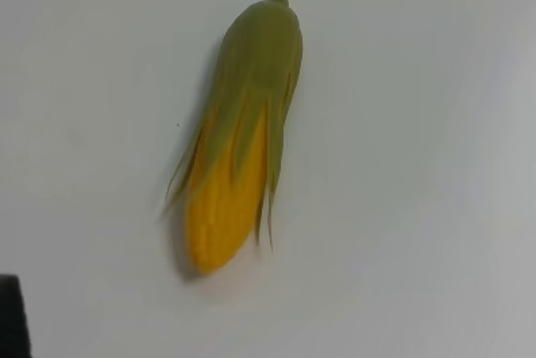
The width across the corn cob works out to 0.05 metres.
